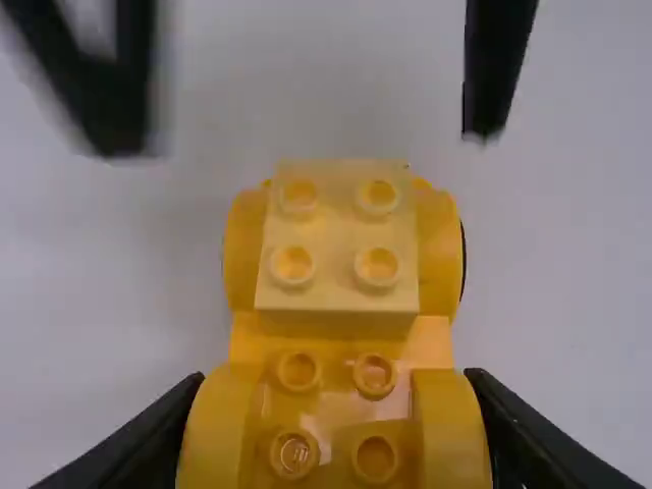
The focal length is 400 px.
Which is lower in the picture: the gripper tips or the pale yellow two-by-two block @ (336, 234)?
In the picture, the gripper tips appear lower than the pale yellow two-by-two block @ (336, 234).
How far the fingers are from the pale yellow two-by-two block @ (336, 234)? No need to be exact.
The gap is 4 cm.
